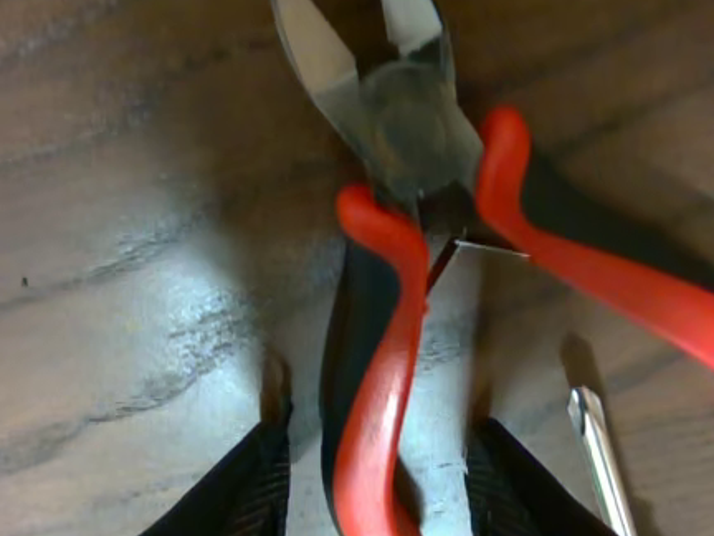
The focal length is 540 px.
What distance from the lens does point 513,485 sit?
7.1cm

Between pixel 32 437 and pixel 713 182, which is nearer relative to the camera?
pixel 713 182

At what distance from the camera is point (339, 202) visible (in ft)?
0.219

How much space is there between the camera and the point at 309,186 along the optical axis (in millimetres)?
73

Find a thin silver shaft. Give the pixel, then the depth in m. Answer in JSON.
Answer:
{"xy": [604, 465], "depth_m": 0.097}

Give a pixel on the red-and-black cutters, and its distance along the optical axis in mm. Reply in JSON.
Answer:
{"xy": [414, 134], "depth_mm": 61}

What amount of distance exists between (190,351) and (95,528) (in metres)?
0.052

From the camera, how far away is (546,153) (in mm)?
71

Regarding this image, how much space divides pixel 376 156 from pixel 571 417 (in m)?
0.062

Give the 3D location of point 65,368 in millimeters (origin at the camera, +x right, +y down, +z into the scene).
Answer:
(-48, 16, 89)

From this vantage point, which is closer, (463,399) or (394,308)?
(394,308)

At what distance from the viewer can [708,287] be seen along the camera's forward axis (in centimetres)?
7.6

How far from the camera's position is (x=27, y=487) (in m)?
0.103

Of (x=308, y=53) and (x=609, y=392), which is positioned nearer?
(x=308, y=53)

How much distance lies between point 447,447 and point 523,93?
63mm

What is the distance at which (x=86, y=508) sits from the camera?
0.106m

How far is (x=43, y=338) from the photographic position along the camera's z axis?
8.6 centimetres

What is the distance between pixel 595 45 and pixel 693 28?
0.039 ft

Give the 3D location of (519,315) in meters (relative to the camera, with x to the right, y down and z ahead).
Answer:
(0.026, 0.007, 0.083)
